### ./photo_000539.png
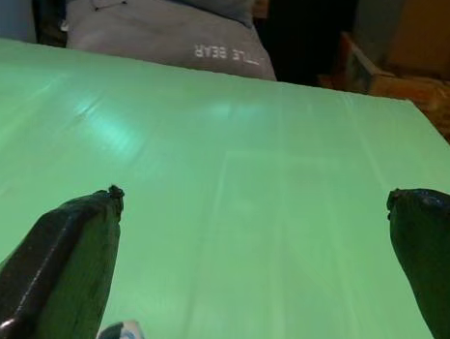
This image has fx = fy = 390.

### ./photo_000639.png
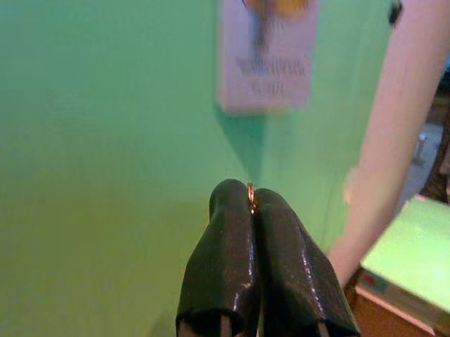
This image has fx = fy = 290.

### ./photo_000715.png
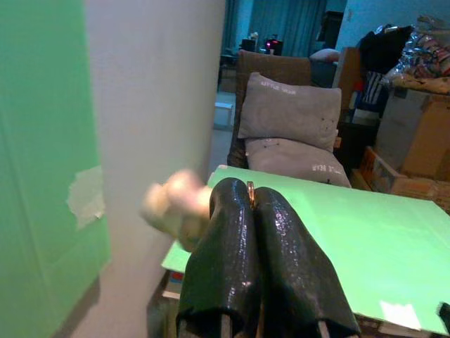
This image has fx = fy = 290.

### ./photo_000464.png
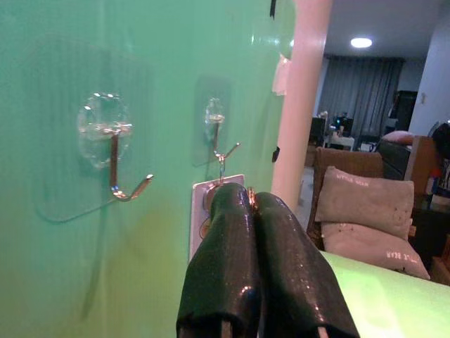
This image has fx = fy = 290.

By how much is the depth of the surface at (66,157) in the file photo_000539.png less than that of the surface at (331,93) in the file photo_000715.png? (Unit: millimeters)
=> 869
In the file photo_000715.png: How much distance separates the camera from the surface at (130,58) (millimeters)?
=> 325
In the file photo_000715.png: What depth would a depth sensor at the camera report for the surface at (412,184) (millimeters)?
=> 1140
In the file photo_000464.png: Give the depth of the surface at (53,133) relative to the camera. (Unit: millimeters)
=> 96
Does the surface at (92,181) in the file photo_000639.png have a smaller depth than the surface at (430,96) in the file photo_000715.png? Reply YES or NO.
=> YES
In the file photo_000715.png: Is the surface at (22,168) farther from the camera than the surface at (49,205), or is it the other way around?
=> surface at (49,205)
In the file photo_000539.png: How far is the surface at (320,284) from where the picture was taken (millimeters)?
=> 191
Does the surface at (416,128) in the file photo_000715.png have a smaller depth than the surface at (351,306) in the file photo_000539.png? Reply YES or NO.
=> NO
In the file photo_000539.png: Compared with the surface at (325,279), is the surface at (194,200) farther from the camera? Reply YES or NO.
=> YES
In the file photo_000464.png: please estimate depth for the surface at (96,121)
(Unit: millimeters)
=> 111
